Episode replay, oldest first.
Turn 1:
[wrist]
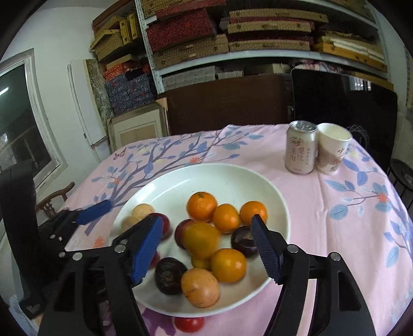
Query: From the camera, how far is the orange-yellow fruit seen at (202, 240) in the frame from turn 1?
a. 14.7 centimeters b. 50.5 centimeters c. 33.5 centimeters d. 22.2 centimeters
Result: a.
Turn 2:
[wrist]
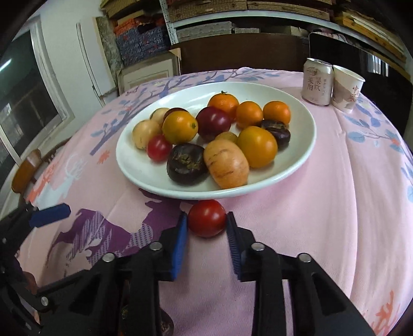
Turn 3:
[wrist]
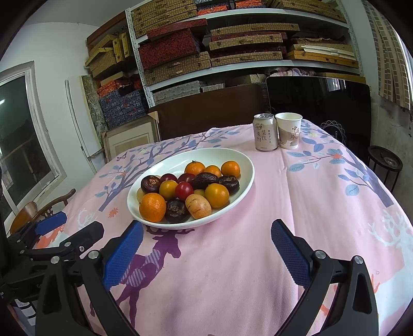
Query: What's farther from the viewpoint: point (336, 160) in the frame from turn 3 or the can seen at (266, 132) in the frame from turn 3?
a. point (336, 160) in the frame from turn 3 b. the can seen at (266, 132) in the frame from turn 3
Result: b.
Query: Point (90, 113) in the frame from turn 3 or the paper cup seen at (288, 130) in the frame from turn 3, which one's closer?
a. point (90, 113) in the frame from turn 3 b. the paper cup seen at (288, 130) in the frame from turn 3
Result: b.
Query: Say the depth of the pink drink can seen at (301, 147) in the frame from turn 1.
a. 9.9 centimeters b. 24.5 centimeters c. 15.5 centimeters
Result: b.
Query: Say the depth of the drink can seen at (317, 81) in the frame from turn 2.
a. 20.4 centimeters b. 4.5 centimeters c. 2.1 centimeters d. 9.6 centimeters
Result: a.
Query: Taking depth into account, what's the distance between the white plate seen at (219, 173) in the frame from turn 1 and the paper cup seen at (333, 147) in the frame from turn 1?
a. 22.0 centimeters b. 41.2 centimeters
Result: a.
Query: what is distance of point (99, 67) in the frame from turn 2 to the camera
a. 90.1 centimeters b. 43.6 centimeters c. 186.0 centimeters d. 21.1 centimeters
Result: a.
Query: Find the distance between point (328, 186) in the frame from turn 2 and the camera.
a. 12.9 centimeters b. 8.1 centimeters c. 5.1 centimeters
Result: a.
